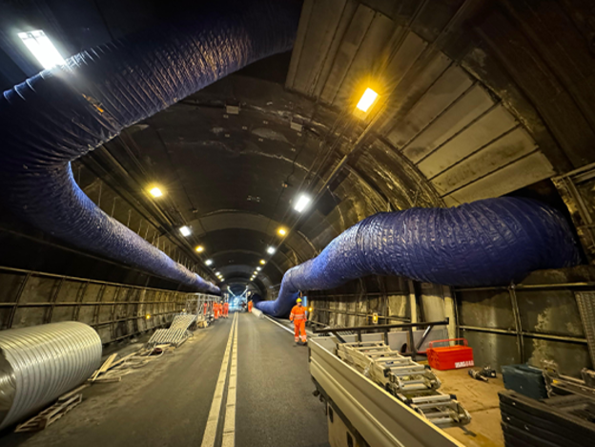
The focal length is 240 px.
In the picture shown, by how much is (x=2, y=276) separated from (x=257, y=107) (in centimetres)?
648

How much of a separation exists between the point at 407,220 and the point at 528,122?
198 cm

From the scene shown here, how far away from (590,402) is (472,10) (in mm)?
3805

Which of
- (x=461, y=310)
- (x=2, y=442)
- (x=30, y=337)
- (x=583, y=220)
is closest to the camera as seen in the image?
(x=583, y=220)

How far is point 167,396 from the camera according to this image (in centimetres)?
484

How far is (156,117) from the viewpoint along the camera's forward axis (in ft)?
18.4

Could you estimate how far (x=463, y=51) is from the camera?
120 inches

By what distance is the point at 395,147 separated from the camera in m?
4.82

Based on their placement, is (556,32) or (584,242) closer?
(556,32)

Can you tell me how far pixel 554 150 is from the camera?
3.01 m

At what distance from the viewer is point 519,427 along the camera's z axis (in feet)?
4.61

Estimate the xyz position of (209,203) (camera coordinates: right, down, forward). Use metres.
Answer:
(-3.69, -0.83, 10.67)

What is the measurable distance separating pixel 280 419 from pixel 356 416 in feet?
7.22

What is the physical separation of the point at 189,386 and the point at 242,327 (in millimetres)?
11447

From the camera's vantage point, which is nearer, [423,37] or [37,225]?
[423,37]

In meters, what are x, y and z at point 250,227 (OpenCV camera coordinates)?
(-2.68, 0.25, 14.51)

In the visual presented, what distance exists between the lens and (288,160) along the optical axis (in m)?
7.25

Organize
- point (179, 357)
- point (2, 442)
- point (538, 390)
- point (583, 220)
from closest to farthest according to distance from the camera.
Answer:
point (538, 390)
point (583, 220)
point (2, 442)
point (179, 357)

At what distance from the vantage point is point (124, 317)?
11.3m

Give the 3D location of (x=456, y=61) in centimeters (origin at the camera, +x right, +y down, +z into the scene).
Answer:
(216, -219, 318)

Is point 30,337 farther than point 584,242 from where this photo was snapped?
Yes

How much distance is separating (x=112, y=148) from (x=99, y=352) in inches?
179

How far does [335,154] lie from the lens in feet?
19.5
